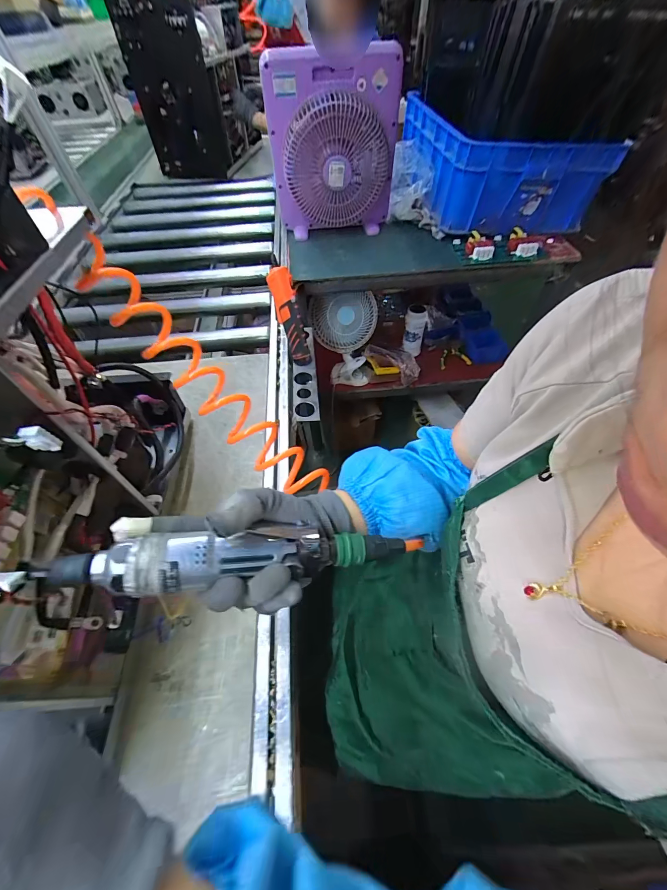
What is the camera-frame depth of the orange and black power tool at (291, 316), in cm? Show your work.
Edges: (272, 254), (302, 365)
True size across the view ≈ 24.1 cm
Apparent size = √((302 − 272)² + (365 − 254)²) = 115 px
Focal length ≈ 330 px
Distance from the camera = focal length × true size ÷ apparent size = 330 × 24.1 ÷ 115 = 69.2 cm
